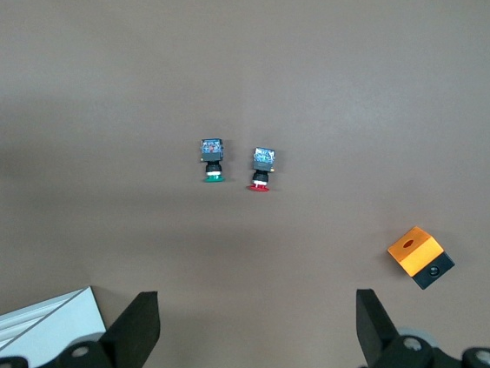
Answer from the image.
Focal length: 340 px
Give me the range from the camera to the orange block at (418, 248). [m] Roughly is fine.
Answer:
About 0.56 meters
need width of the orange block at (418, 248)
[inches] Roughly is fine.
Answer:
About 3 inches
